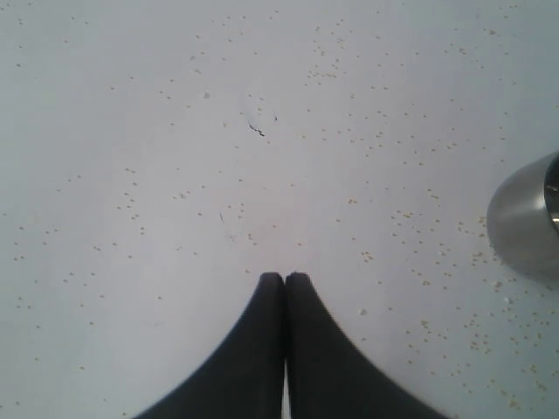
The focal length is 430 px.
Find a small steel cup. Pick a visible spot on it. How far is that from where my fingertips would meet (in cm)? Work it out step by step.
Where the fingertips would meet: at (284, 304), depth ≈ 12.0 cm
Small steel cup: at (522, 214), depth ≈ 23.4 cm
Ahead = object depth - fingertip depth = 23.4 - 12.0 = 11.4 cm
Right of the fingertips ≈ 13.0 cm
Down from the fingertips ≈ -1.9 cm
Distance = √(ahead² + right² + down²) = √(11.4² + 13.0² + (-1.9)²) = 17.4 cm
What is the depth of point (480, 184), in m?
0.30
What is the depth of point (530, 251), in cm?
23.6
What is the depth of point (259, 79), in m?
0.33
